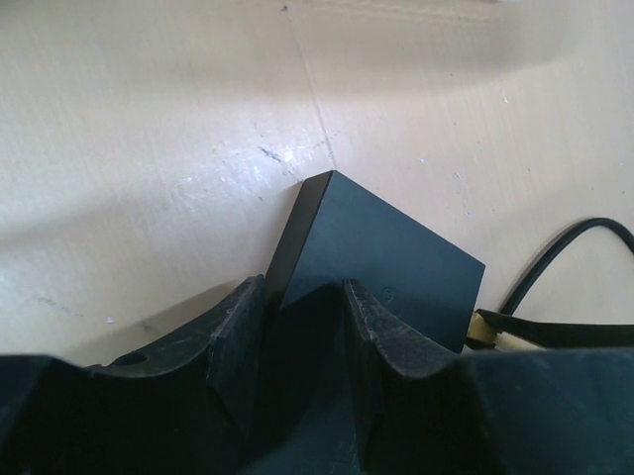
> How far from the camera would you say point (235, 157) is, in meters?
0.157
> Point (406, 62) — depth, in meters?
0.202
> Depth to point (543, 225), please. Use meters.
0.262
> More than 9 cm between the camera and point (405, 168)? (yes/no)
yes
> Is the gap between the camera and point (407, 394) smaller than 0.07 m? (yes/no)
yes
